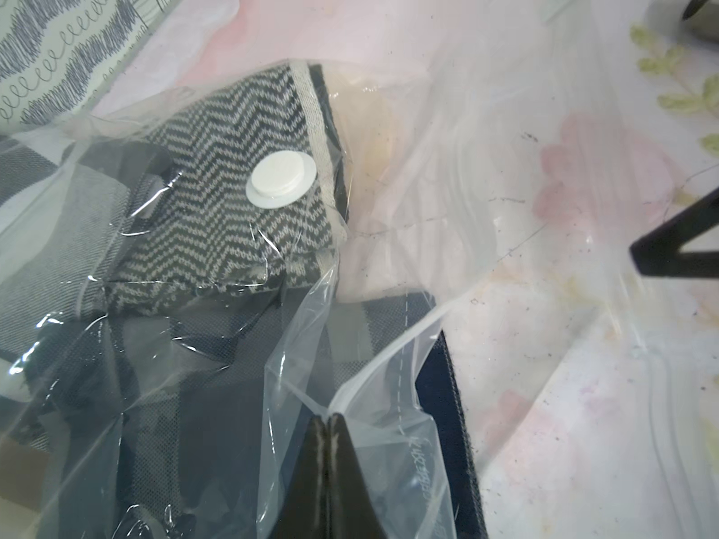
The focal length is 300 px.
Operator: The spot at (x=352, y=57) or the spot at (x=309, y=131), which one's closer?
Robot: The spot at (x=309, y=131).
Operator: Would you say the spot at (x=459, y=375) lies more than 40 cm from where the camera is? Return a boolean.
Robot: False
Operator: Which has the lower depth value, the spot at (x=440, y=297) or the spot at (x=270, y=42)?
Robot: The spot at (x=440, y=297).
